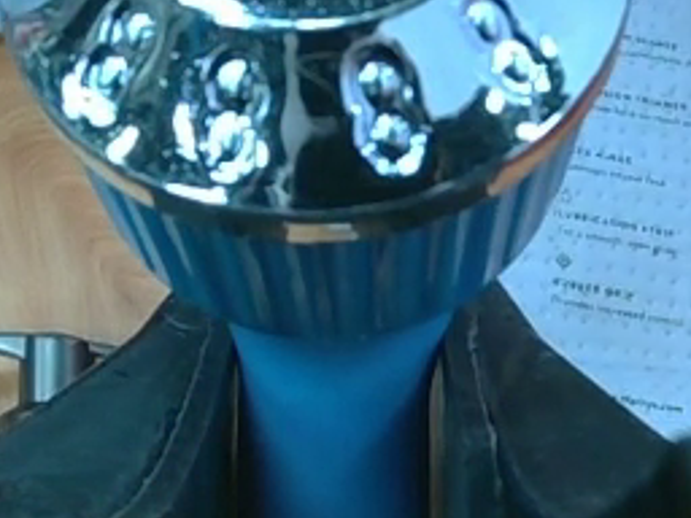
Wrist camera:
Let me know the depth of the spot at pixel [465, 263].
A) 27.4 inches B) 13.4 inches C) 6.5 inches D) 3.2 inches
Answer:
D
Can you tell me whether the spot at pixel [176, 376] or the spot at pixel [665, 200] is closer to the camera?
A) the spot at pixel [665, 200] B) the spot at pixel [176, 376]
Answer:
B
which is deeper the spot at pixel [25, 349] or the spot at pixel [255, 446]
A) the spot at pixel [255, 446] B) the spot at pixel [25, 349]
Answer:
B
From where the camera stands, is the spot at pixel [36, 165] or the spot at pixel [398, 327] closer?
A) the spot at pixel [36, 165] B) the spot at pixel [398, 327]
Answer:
B
